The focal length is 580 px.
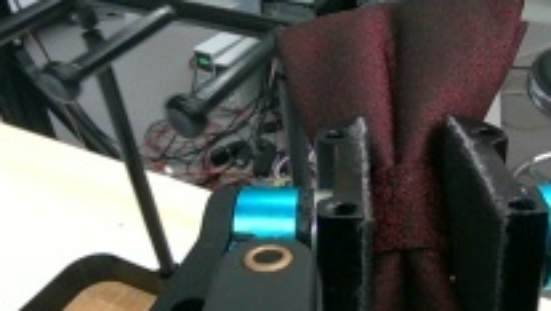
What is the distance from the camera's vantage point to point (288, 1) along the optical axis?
4.921 ft

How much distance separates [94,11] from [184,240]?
192 millimetres

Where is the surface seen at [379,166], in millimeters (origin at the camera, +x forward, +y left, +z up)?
(117, -22, -2)

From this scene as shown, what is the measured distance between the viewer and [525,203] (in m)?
0.077

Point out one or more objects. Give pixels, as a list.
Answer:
- dark red fabric bow tie (419,94)

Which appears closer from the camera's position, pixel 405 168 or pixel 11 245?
pixel 405 168

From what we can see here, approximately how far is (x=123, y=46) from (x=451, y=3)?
0.102m

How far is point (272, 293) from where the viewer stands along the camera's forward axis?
0.207ft

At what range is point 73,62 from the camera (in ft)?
0.562

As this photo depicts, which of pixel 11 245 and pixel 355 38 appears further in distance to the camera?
pixel 11 245

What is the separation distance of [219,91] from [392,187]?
5.9 centimetres

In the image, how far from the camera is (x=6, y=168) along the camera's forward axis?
471mm

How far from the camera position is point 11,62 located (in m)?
1.410

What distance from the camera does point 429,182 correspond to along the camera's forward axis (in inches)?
4.40

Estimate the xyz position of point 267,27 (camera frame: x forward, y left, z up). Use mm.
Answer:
(183, 2, 40)

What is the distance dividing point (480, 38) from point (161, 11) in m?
0.110

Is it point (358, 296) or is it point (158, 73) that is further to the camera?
point (158, 73)

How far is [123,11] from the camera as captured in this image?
0.679 feet
